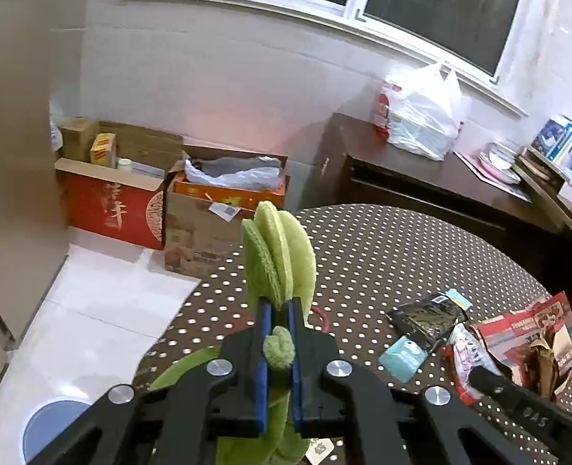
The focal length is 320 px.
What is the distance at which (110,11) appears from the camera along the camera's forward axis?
826 millimetres

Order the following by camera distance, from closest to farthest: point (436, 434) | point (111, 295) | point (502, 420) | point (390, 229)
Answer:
point (436, 434) < point (502, 420) < point (390, 229) < point (111, 295)

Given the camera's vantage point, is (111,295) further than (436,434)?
Yes

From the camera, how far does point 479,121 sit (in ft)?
3.451

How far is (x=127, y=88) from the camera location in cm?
102.4

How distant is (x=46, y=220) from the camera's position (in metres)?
0.824

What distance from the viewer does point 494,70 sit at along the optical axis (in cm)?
100.8

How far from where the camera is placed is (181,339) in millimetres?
202

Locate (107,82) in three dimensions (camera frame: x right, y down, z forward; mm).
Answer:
(-704, -590, 1003)

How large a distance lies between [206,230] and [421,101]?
0.797 metres

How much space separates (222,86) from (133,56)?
0.372 metres

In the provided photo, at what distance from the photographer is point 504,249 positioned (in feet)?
2.866

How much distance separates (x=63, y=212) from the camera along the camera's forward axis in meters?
1.068

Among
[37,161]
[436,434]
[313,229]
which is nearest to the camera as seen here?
[436,434]

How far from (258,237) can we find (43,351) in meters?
1.028

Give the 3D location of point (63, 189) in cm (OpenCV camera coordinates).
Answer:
(-85.5, -16.3, 99.6)

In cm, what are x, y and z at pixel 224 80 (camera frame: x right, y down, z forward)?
(-21.7, -53.6, 101.8)

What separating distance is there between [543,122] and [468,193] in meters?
0.762

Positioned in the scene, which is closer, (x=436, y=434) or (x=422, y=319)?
(x=436, y=434)

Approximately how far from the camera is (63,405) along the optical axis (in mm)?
462

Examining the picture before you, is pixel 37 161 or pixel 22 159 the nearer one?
pixel 22 159

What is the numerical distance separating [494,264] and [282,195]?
0.710 metres

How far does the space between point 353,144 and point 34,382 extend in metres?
1.162
